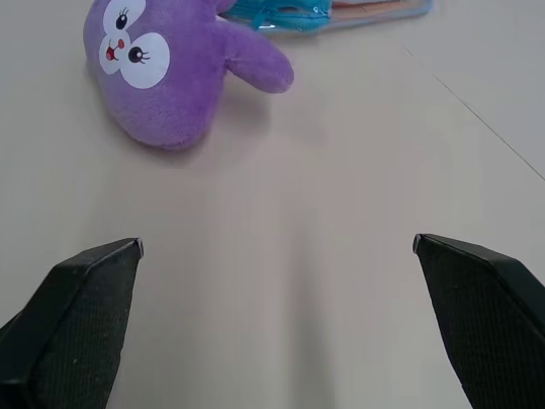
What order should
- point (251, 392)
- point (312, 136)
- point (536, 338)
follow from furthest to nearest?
1. point (312, 136)
2. point (251, 392)
3. point (536, 338)

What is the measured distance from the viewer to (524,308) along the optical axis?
0.064 metres

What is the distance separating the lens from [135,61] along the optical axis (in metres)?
0.179

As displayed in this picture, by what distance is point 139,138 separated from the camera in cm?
19.3

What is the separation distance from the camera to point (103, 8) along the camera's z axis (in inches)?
7.43

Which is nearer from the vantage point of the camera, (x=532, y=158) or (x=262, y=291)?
(x=262, y=291)

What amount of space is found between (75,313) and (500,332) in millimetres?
73

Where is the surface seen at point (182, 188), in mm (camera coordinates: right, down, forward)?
(-47, -8, 206)

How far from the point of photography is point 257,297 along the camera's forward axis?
178 millimetres

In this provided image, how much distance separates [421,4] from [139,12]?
0.256 m

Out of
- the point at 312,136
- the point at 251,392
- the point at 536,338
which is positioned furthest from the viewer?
the point at 312,136

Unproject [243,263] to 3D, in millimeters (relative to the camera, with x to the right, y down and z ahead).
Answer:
(-14, 28, 186)

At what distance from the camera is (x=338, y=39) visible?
0.301 m

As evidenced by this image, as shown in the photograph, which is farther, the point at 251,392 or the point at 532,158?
the point at 532,158

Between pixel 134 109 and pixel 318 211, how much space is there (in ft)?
0.337

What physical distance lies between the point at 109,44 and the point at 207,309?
0.129 metres

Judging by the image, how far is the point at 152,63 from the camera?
0.178m

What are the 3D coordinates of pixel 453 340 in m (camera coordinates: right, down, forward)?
(0.039, 0.029, 0.084)

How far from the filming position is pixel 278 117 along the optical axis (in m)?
0.244

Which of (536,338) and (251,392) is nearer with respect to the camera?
(536,338)

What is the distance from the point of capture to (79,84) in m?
0.229

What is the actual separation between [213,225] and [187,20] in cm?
9.5
